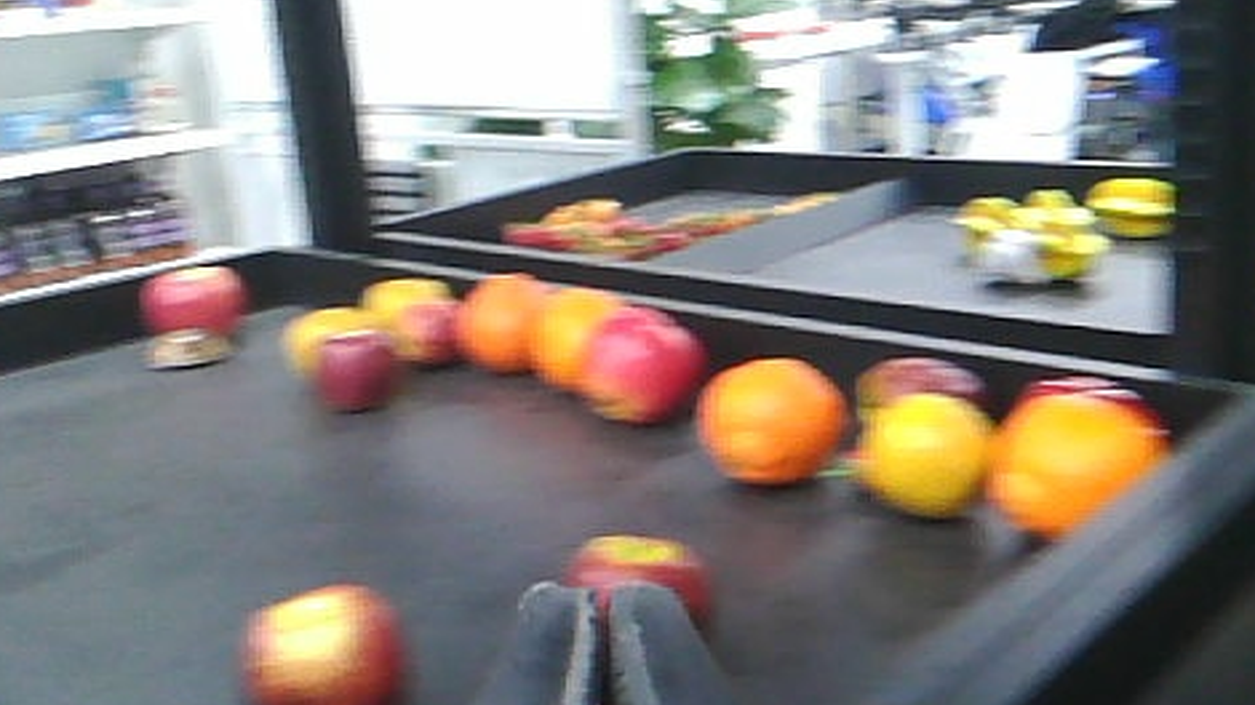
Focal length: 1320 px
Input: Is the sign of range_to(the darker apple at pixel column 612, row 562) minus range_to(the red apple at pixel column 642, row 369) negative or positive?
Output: Negative
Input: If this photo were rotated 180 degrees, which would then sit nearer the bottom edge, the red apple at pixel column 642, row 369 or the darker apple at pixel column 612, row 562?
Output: The red apple
